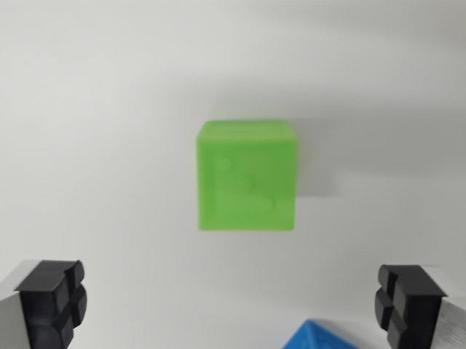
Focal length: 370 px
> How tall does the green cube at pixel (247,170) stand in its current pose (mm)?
53
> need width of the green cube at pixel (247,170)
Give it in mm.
53
